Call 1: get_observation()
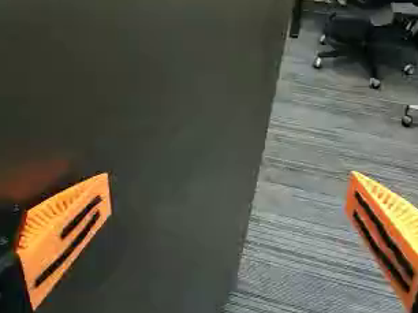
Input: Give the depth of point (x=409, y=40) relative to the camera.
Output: about 93.4 in
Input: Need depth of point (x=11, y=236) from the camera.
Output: about 5.3 in
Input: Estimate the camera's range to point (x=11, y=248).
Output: about 5.1 in
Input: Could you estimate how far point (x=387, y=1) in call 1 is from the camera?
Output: about 66.0 in
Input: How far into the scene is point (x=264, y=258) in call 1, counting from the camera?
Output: about 45.6 in
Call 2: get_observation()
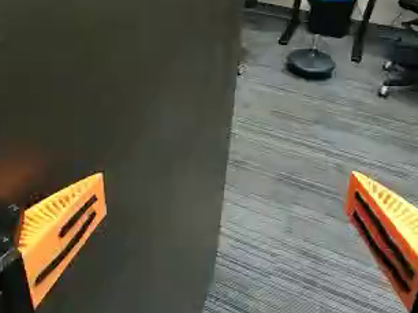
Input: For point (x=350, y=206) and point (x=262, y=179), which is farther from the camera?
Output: point (x=262, y=179)
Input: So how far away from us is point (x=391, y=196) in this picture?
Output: about 6.1 in
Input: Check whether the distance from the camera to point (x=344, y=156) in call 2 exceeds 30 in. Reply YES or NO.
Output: YES
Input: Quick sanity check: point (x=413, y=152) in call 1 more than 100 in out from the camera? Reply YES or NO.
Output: NO
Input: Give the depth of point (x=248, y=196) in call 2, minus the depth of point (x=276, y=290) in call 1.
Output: 10.6 in
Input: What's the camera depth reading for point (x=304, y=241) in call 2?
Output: about 48.2 in
